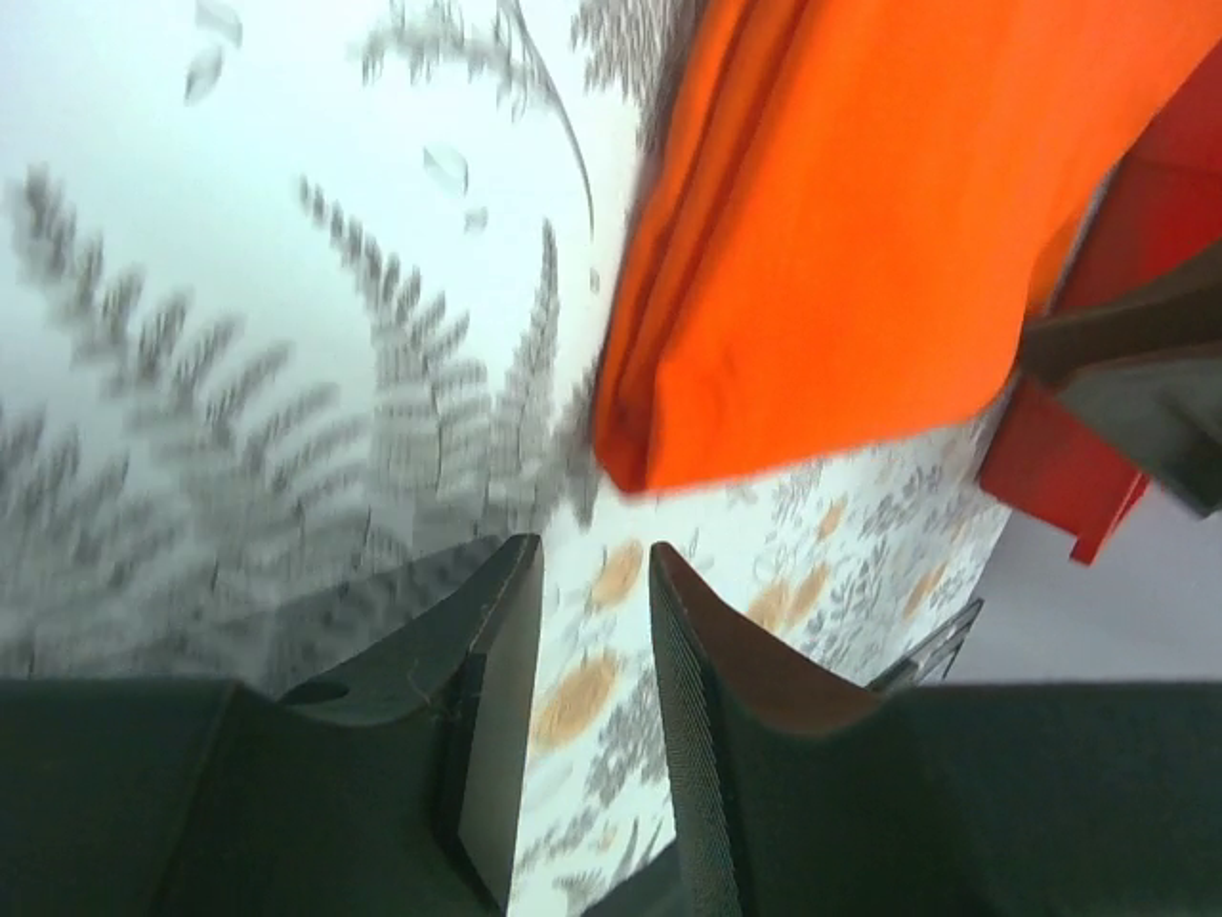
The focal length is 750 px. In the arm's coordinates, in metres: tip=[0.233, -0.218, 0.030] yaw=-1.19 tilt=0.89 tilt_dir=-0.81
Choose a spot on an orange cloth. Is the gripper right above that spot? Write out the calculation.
Orange cloth: at (875, 163)
Where the gripper would land: (538, 526)
Error right in the picture ~ 0.062 m
Error up in the picture ~ 0.067 m
Picture right, in the arm's axes = (cos(yaw), sin(yaw)) = (cos(-1.19), sin(-1.19)) = (0.372, -0.928)
Picture up, in the arm's axes = (-sin(yaw), cos(yaw)) = (0.928, 0.372)
Move = error right * picture right + error up * picture up = 0.062 * (0.372, -0.928) + 0.067 * (0.928, 0.372) = (0.085, -0.033) m
Target = tip + move = (0.233, -0.218) + (0.085, -0.033) = (0.318, -0.251) m
Length of the move = sqrt(0.085**2 + (-0.033)**2) = 0.091 m
Lined up (within 0.02 m)? 0.091 >= 0.02, so no
